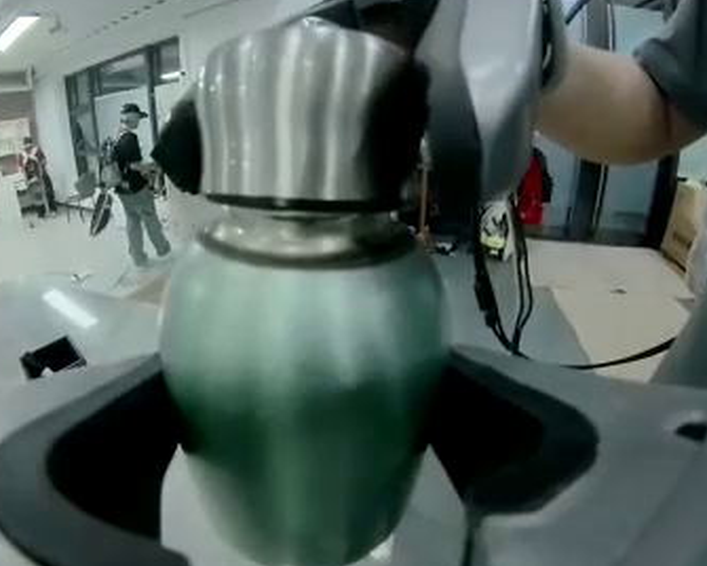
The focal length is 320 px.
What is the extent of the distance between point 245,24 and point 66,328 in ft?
10.609

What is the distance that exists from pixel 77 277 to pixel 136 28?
10.509 ft

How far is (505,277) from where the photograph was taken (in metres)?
2.434

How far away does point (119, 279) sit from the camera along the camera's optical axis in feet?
8.607

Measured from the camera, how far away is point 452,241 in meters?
2.827

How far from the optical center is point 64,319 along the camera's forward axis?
585 mm

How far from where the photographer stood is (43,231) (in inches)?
140.22

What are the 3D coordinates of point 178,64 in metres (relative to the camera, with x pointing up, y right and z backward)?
(2.730, -2.223, -3.025)

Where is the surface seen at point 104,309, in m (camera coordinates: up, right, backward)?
(-0.094, -0.587, -0.641)

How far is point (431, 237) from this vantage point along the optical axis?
286.1 cm

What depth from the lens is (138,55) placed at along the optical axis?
3.031 m

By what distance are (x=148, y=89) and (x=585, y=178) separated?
5453 millimetres

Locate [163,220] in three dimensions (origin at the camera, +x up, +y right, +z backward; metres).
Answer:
(0.696, -2.370, -3.496)

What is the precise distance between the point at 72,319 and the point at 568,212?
3898 mm

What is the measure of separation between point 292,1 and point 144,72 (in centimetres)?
260.6

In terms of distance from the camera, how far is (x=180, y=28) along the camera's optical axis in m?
2.483

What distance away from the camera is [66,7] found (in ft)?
5.459

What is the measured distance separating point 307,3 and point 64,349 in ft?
10.306
